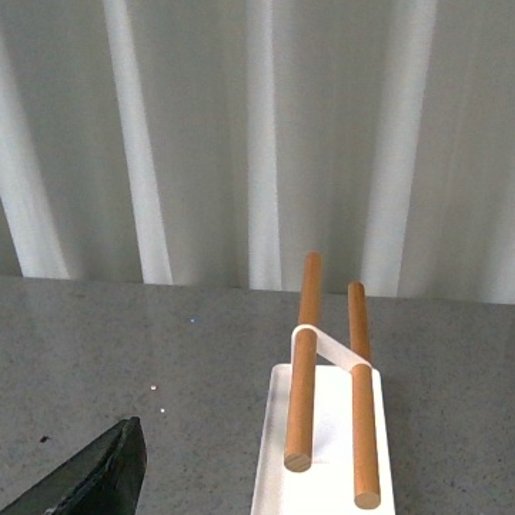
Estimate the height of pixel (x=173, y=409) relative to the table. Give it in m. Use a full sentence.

Pixel (x=173, y=409) is 0.000 meters above the table.

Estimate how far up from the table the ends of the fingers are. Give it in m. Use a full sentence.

The tool tip's height over the table is 0.268 meters.

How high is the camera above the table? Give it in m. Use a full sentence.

The lens's height over the table is 0.338 meters.

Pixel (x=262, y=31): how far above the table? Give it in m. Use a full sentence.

Measured up from the table, pixel (x=262, y=31) is at 0.298 meters.

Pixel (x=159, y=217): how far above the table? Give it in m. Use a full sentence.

Relative to the table, the height of pixel (x=159, y=217) is 0.098 meters.

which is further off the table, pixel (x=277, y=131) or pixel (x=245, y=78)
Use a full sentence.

The one that's higher is pixel (x=245, y=78).

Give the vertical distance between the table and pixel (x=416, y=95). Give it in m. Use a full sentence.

Measured up from the table, pixel (x=416, y=95) is at 0.245 meters.

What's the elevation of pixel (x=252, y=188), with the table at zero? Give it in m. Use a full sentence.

Relative to the table, the height of pixel (x=252, y=188) is 0.131 meters.

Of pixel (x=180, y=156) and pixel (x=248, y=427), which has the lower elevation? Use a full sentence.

The one that's lower is pixel (x=248, y=427).

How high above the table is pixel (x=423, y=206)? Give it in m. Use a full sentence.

Measured up from the table, pixel (x=423, y=206) is at 0.122 meters.

